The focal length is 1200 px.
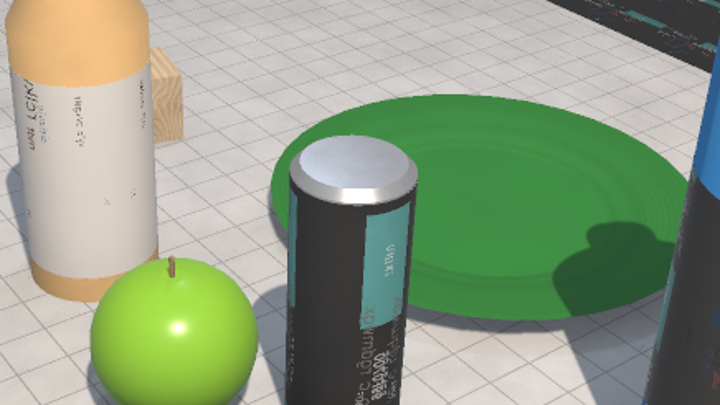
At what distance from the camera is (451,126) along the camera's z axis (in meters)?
0.792

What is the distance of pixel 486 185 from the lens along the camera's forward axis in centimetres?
73.9

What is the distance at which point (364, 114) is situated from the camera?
79.1 cm

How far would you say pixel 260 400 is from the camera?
568mm

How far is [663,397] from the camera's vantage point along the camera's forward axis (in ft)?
1.629

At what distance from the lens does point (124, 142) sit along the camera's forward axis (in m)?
0.588

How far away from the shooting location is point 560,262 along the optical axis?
0.672m

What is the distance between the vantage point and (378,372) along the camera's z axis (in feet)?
1.720

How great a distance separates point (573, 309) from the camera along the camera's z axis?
24.29 inches
